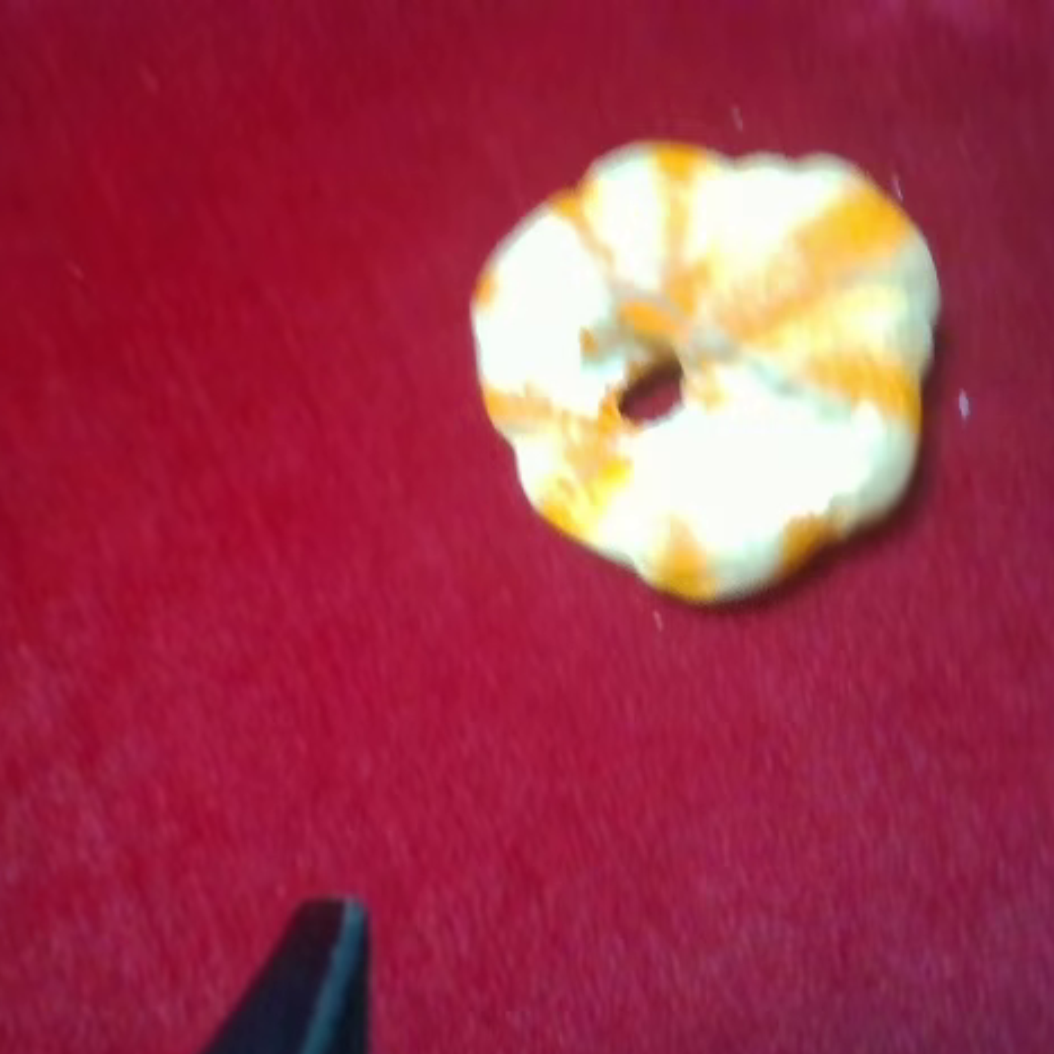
Width across the bread roll, please. In metres, please. Answer: roughly 0.104 m
